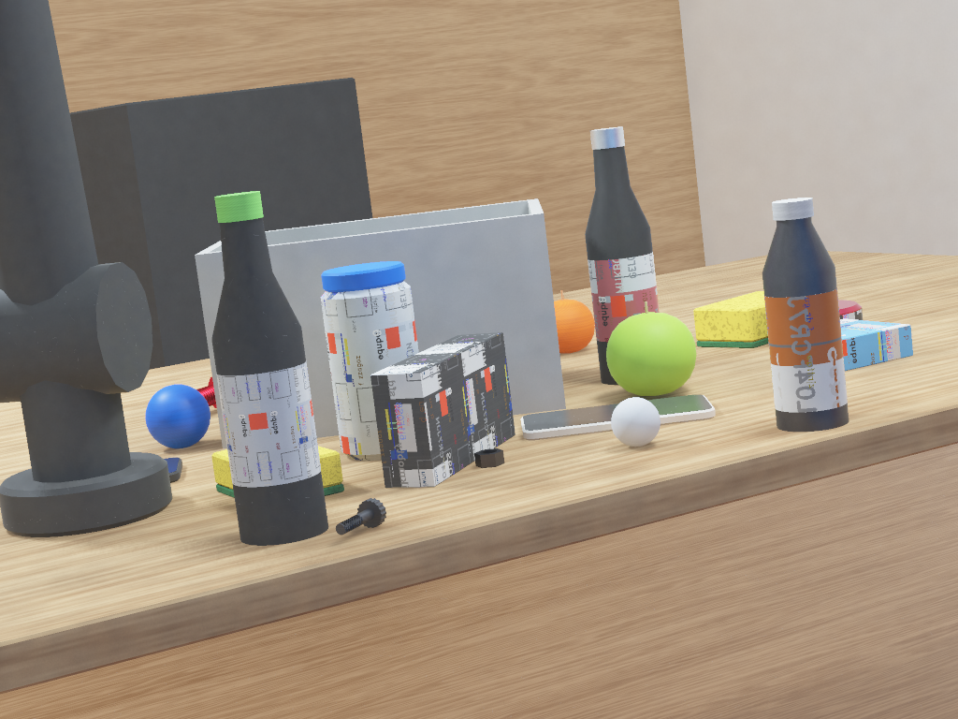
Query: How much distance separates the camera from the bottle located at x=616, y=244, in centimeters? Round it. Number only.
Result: 158
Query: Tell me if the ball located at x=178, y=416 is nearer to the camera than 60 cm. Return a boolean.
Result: false
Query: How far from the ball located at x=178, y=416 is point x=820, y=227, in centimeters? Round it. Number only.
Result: 464
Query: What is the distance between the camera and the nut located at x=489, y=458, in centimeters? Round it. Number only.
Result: 132
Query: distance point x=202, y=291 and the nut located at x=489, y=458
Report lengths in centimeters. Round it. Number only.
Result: 34
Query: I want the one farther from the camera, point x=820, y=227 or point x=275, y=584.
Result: point x=820, y=227
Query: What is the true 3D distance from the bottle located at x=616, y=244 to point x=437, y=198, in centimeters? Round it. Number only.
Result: 410
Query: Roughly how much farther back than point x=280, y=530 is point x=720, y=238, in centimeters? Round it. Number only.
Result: 514
